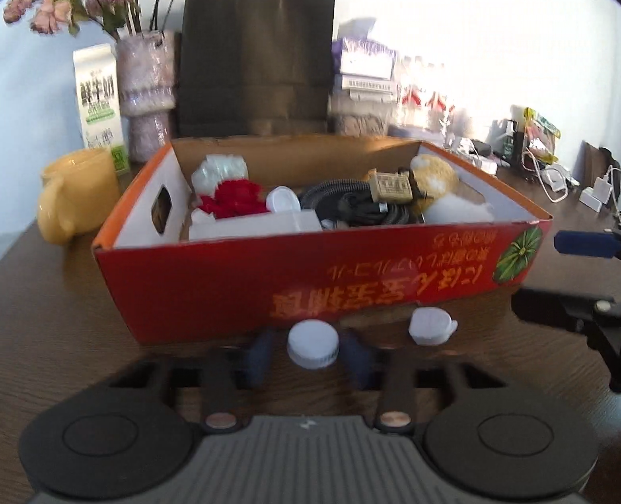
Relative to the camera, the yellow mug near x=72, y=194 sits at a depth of 22.9 cm.
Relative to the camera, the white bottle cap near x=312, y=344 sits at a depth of 15.7 cm.
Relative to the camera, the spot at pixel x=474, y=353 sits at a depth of 16.6 cm.
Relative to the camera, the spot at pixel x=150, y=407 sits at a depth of 5.7 cm.
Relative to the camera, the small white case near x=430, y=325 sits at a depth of 17.1 cm.
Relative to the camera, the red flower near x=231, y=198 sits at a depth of 21.6 cm.
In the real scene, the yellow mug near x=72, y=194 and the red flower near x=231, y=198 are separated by 18.7 cm, point to point.
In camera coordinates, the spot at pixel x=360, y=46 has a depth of 40.0 cm.
